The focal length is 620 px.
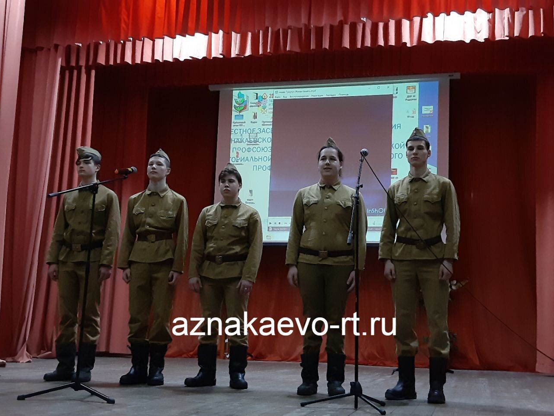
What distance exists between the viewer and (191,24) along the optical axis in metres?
5.25

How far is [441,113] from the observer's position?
5.75 meters

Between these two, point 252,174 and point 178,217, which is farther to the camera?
point 252,174

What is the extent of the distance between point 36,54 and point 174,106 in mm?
1511

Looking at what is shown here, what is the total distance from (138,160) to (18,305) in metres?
1.87

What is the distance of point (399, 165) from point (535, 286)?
5.32 feet

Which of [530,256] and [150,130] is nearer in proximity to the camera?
[530,256]

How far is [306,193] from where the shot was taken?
3.67m

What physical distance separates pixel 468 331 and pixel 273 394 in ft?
9.20

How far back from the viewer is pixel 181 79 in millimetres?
6445

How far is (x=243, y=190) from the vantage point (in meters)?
6.20

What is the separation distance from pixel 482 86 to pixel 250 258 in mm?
3394

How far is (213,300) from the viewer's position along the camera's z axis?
377 cm

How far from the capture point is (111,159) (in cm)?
657

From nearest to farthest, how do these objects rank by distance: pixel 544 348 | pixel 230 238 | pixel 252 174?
pixel 230 238 → pixel 544 348 → pixel 252 174

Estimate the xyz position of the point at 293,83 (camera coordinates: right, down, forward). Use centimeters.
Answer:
(17, -124, 616)

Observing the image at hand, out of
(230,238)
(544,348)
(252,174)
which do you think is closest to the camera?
(230,238)

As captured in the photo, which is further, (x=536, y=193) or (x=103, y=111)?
(x=103, y=111)

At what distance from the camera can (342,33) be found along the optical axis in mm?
5516

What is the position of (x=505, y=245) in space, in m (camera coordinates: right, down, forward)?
(2.10, 0.35, 5.71)

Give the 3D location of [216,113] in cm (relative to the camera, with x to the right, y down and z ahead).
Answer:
(-65, -101, 662)

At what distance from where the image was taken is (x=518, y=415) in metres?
2.94

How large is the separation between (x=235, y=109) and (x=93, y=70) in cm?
145
